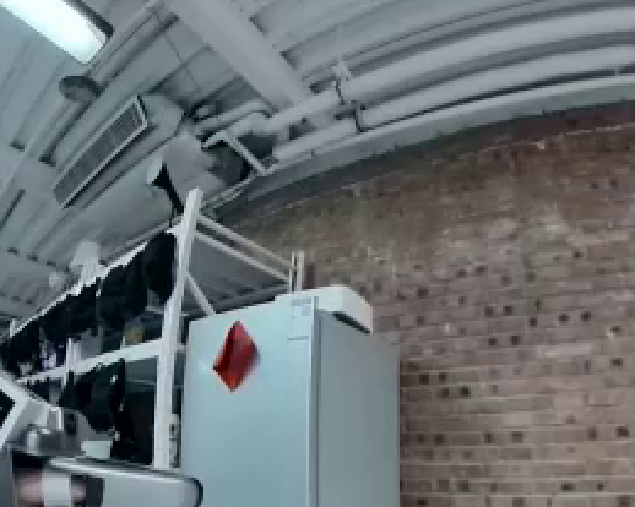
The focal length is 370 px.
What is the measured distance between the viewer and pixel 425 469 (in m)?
1.148

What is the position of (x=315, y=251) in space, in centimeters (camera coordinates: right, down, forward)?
(-1.3, -1.3, 193.5)

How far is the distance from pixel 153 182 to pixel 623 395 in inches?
91.61

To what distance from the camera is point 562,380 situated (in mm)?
986

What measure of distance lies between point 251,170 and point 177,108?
53.0 centimetres

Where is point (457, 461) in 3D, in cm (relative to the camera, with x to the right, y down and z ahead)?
(46.4, 73.0, 108.8)

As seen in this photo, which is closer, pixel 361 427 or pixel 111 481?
pixel 111 481

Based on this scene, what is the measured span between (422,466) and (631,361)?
85.3 centimetres

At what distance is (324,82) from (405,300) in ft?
4.164

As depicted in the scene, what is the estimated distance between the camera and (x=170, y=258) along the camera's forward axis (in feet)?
4.394

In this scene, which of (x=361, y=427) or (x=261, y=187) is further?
(x=261, y=187)

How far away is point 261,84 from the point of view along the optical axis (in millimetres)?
1857

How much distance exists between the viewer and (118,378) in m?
1.268

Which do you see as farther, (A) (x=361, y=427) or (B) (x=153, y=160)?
(B) (x=153, y=160)

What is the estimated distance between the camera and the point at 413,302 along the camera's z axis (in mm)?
1471

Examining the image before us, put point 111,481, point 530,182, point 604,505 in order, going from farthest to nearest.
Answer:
point 530,182 → point 604,505 → point 111,481

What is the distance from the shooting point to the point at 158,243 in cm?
131.3

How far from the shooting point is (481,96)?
1.515 meters

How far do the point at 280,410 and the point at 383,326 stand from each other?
28.55 inches

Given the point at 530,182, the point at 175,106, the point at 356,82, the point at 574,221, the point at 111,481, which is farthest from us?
the point at 175,106

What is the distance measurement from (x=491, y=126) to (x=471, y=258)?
2.304 ft

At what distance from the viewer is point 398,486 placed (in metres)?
1.121

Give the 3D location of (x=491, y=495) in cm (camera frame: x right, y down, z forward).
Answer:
(55.3, 81.5, 96.1)
